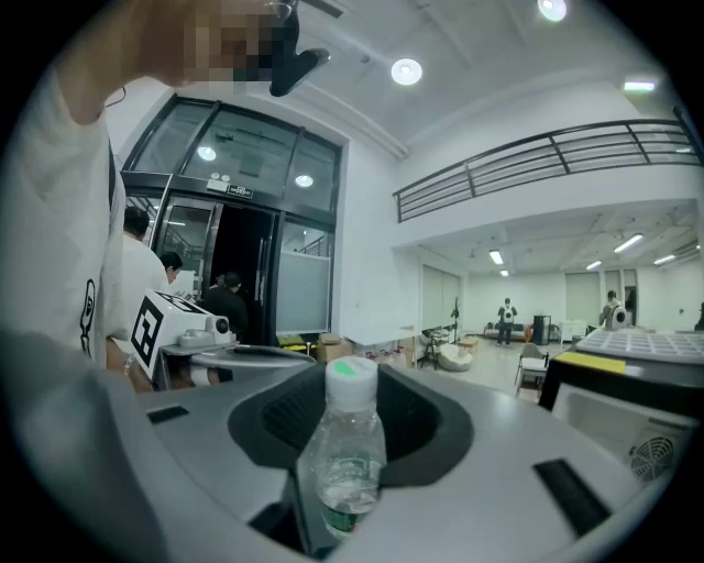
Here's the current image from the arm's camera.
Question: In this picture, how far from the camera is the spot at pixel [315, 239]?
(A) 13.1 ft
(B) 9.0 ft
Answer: B

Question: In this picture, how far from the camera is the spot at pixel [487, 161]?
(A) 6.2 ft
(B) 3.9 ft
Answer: A

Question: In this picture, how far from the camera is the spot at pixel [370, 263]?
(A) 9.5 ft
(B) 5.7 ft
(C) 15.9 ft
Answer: A

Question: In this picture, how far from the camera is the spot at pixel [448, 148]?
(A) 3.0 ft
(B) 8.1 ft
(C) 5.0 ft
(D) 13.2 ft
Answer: B

